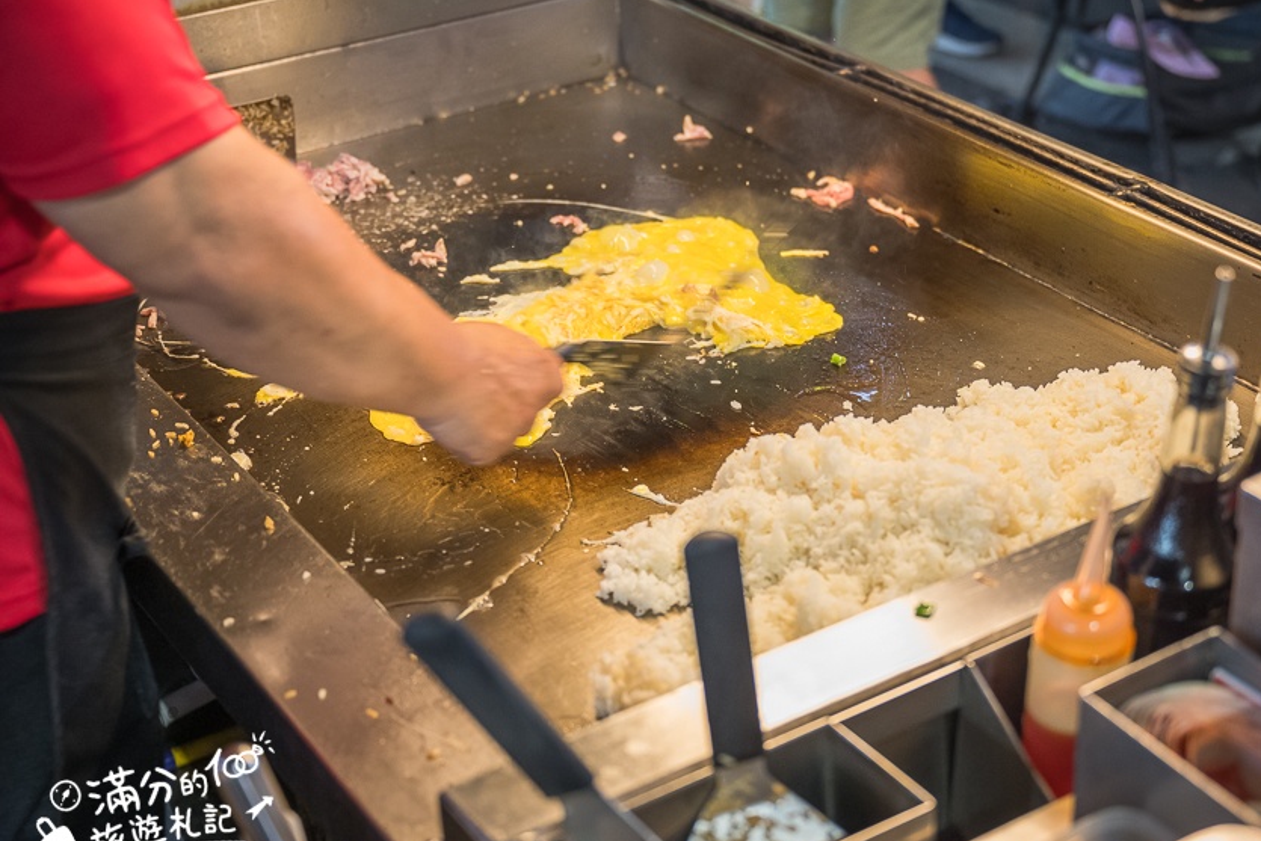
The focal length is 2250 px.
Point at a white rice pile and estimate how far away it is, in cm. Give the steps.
Pixel: (888, 508)
Endpoints: (594, 675), (1233, 408)
Span in the image = sqrt((1233 - 594)**2 + (675 - 408)**2) = 693 px
Actual span ~ 49.5 cm
Depth = focal length * actual span / span in the image = 2250 * 49.5 / 693 = 160.7 cm
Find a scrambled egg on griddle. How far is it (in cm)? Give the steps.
Pixel: (648, 298)
Endpoints: (372, 415), (825, 302)
Span in the image = sqrt((825 - 372)**2 + (415 - 302)**2) = 467 px
Actual span ~ 41.5 cm
Depth = focal length * actual span / span in the image = 2250 * 41.5 / 467 = 199.9 cm
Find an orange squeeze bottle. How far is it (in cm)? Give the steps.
Pixel: (1074, 654)
Endpoints: (1044, 778), (1107, 497)
Span in the image = sqrt((1107 - 1044)**2 + (778 - 497)**2) = 288 px
Actual span ~ 16.4 cm
Depth = focal length * actual span / span in the image = 2250 * 16.4 / 288 = 128.1 cm
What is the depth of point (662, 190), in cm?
221.6
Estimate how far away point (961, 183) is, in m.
2.081
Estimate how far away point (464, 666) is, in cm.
117.5
